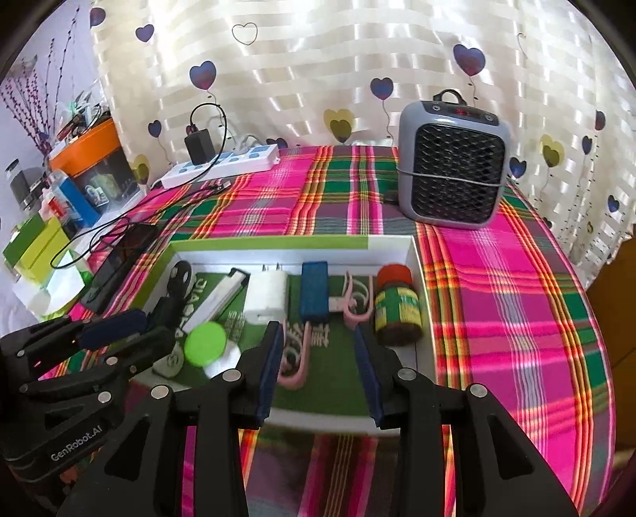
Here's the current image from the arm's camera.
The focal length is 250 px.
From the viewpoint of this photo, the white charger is 18.0 centimetres away.
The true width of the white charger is 3.4 centimetres.
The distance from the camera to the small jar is 15.0 centimetres.
